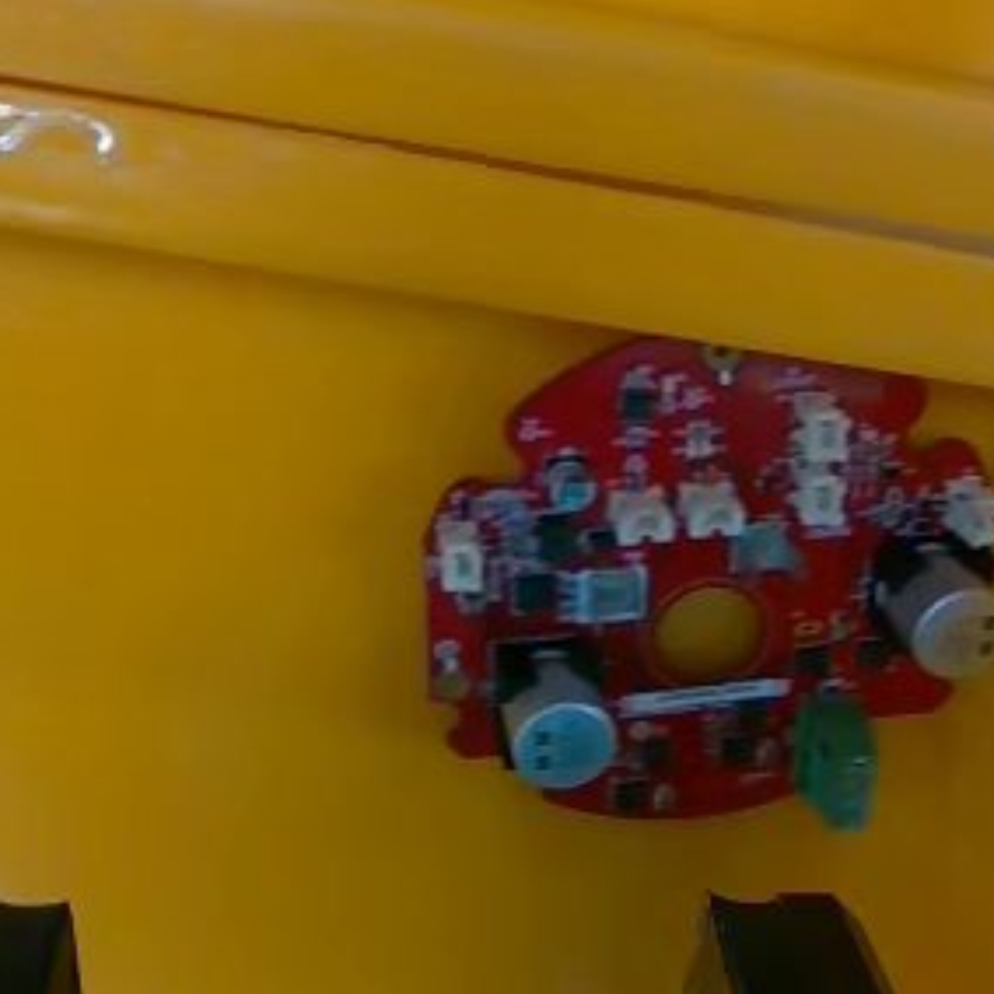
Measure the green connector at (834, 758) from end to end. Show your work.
Actual size: about 2.1 cm
Edge pixels: (834, 694), (834, 827)
Size in pixels = 827 - 694 = 133 px
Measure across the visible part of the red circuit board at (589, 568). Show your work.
Actual size: about 7.5 cm
Edge pixels: (425, 542), (874, 614)
Size in pixels = sqrt((874 - 425)^2 + (614 - 542)^2) = 455 px
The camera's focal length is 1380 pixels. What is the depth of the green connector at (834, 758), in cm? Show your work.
Depth = focal length * actual size / size in pixels = 1380 * 2.1 / 133 = 21.8 cm
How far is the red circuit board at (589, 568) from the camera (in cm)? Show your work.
Depth = focal length * actual size / size in pixels = 1380 * 7.5 / 455 = 22.7 cm
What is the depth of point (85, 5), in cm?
14.0
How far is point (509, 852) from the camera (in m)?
0.234
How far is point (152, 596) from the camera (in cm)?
21.9
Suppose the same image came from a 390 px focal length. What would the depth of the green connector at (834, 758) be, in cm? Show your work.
Depth = focal length * actual size / size in pixels = 390 * 2.1 / 133 = 6.2 cm
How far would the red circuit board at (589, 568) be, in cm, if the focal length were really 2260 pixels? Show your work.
Depth = focal length * actual size / size in pixels = 2260 * 7.5 / 455 = 37.3 cm
